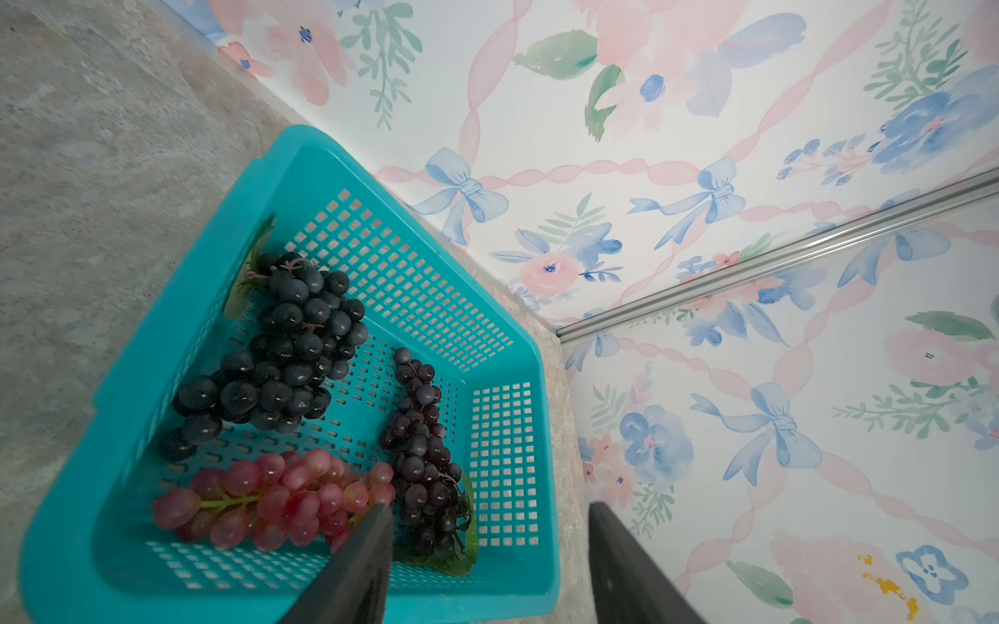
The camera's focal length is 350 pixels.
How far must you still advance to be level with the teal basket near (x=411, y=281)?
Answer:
About 25.3 centimeters.
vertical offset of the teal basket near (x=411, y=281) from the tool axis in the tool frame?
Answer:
Down by 3.4 centimeters.
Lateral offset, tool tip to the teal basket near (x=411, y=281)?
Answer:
Left by 7.7 centimeters.
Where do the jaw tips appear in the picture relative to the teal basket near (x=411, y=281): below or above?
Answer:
Below.
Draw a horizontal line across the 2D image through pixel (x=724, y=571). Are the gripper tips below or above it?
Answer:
Above.
